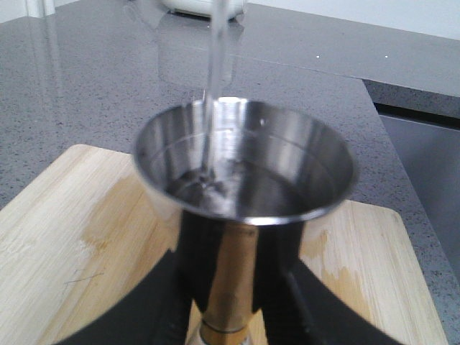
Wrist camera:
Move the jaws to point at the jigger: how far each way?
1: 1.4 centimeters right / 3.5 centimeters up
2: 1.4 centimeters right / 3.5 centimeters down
1
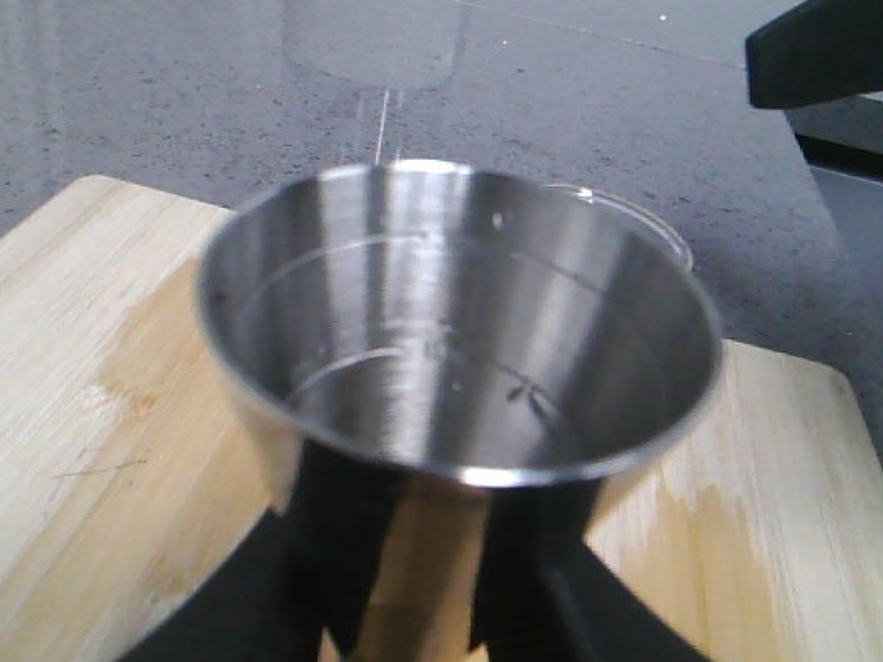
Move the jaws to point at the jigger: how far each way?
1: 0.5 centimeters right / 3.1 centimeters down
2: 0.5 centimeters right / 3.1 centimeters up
2
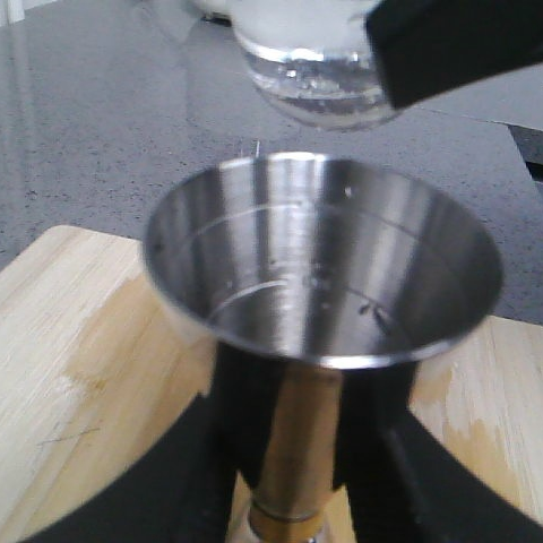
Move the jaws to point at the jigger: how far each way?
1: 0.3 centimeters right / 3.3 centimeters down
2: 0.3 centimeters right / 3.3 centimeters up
2
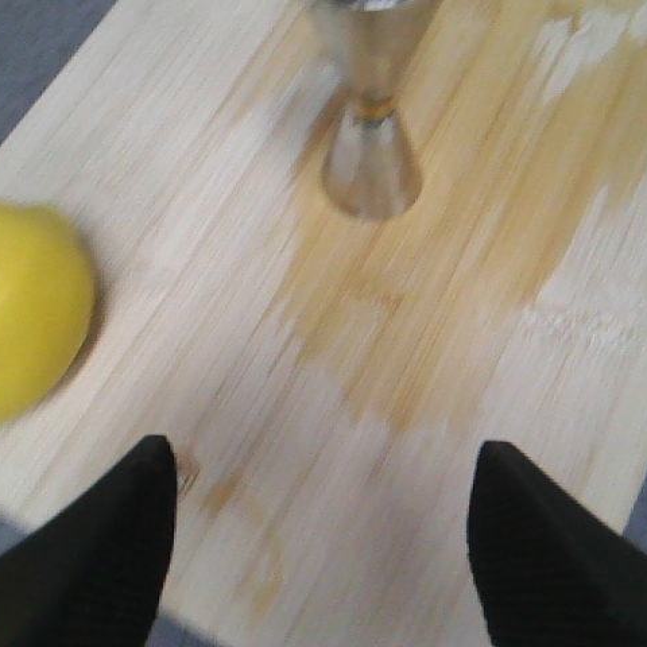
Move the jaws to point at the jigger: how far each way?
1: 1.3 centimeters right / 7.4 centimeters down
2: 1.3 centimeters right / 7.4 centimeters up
2
